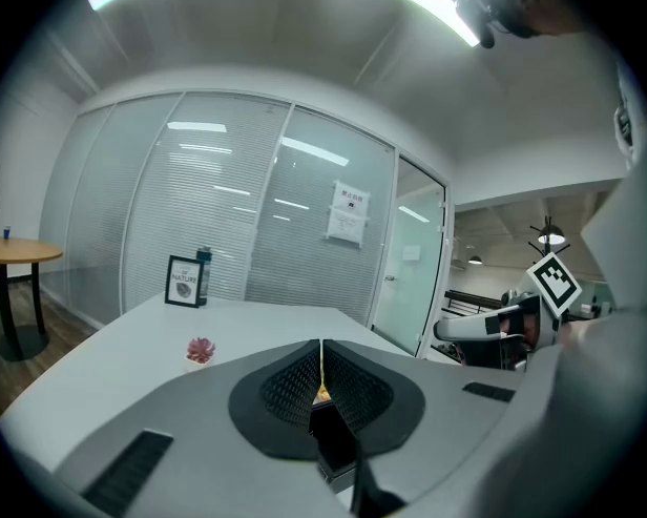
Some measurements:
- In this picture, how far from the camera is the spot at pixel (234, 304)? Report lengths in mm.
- about 715 millimetres
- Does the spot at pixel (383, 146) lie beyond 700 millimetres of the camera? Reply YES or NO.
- YES
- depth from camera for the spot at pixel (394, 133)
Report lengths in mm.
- about 1427 millimetres
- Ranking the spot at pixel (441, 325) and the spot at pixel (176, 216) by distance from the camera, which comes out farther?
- the spot at pixel (176, 216)
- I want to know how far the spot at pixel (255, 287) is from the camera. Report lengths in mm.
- about 1086 millimetres
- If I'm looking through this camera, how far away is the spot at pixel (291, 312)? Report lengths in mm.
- about 790 millimetres
